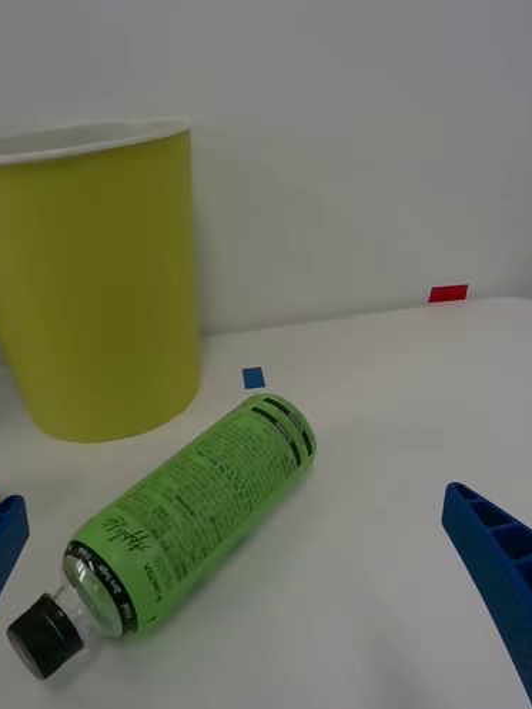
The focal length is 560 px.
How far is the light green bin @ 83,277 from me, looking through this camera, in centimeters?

37.7 cm from the camera.

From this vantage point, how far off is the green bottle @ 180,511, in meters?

Maybe 0.295 m.

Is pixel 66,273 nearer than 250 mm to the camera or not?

No

